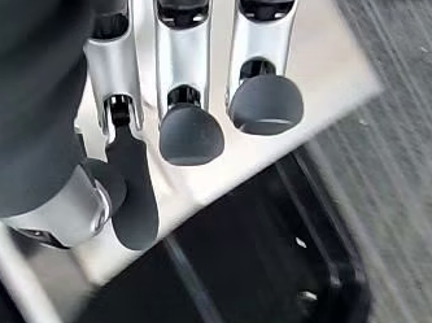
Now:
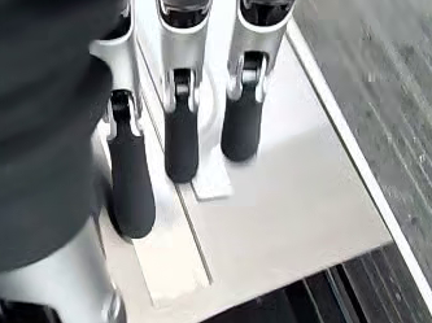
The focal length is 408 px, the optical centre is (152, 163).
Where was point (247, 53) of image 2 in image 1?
on the gripper
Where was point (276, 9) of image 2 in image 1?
on the gripper
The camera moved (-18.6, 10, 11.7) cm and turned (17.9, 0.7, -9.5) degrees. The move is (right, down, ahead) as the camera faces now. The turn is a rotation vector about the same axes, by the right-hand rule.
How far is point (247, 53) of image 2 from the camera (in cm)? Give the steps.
In image 1: it moves with the camera, so can't triangulate
Depth ≈ 12.7 cm
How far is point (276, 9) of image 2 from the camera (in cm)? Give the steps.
In image 1: it moves with the camera, so can't triangulate
Depth ≈ 11.3 cm
